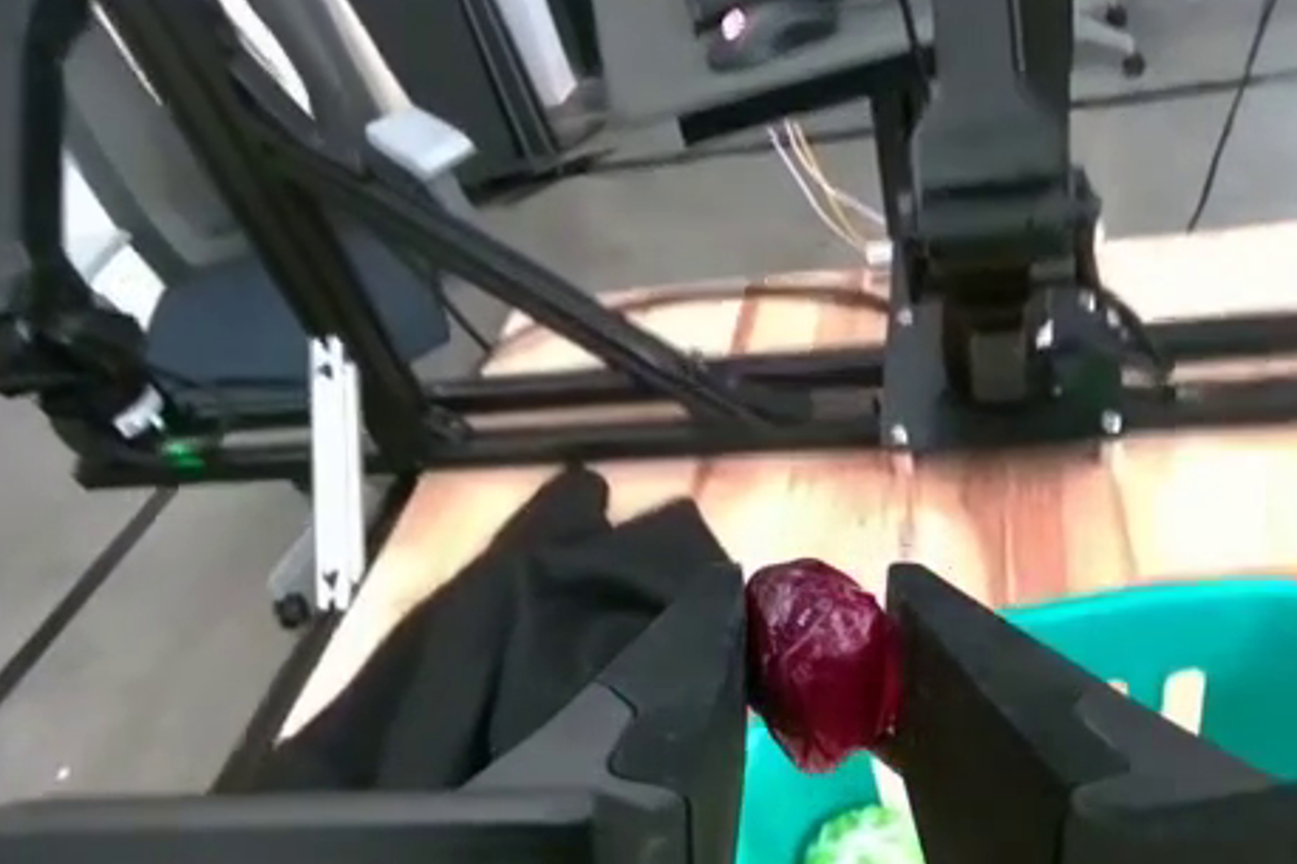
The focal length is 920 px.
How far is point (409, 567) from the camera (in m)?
0.529
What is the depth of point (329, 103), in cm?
155.1
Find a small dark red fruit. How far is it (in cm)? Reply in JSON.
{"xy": [814, 658], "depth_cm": 8.9}
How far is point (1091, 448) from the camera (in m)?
0.481
